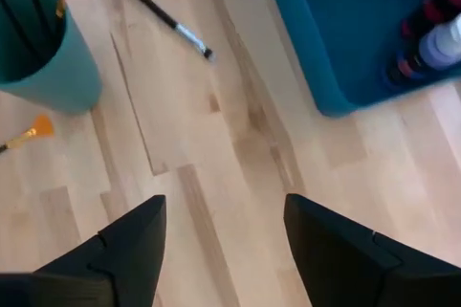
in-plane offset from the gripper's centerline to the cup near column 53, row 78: left 11.7 cm, then up 3.0 cm
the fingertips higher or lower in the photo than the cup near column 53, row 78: lower
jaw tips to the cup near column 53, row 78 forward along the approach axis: 13.0 cm
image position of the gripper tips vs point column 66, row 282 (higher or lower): higher
